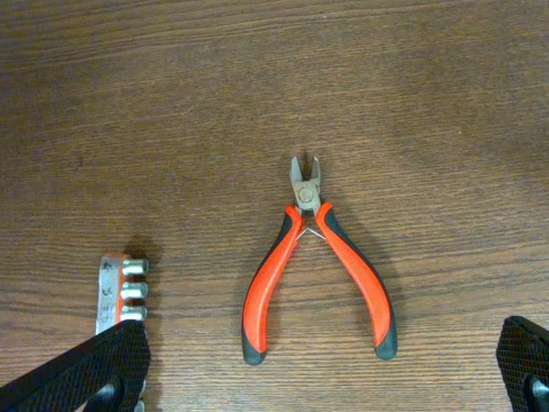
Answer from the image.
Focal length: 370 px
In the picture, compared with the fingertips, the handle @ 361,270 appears higher.
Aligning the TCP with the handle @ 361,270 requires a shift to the right.
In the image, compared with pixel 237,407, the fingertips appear higher.
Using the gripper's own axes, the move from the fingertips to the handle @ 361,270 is 18 mm right, 35 mm down and 78 mm forward.
